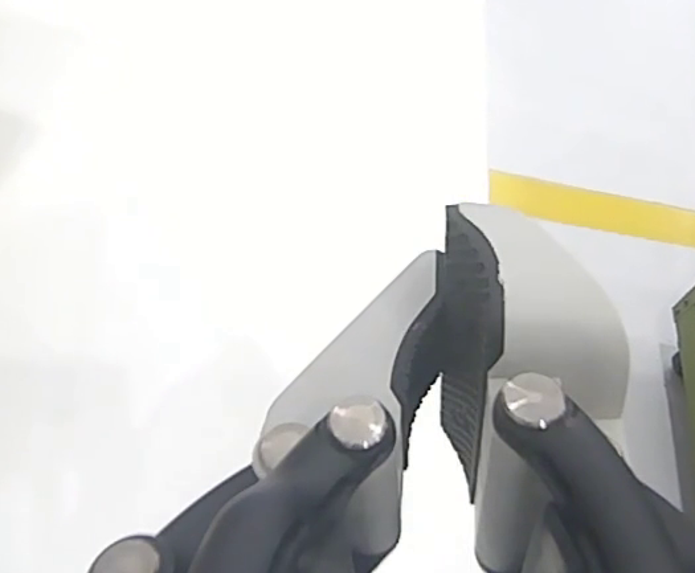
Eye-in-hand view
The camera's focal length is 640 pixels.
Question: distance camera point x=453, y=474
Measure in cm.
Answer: Point x=453, y=474 sits about 26.7 cm away.

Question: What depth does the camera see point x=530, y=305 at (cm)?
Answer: Close to 9.8 cm.

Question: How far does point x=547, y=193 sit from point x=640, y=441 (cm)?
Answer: Around 51.7 cm, point to point.

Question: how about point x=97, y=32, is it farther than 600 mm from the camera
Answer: nope

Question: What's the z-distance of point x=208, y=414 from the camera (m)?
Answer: Estimated at 0.277 m.

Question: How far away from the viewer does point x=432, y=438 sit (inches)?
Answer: Depth: 10.7 in.

